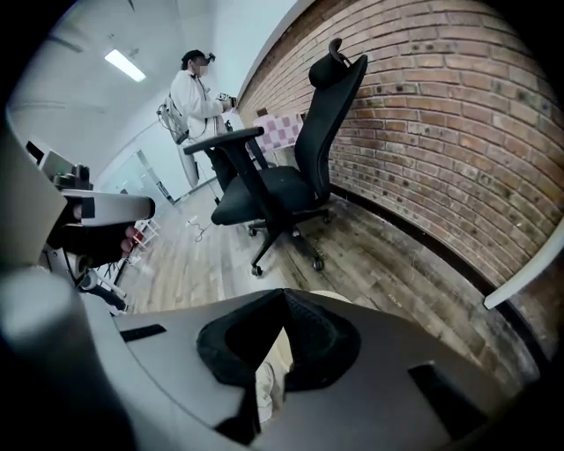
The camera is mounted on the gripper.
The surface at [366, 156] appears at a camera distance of seventy-one centimetres.
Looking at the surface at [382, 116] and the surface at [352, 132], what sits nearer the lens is the surface at [382, 116].
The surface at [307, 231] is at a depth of ninety-seven centimetres.
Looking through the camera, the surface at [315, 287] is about sixty-six centimetres away.
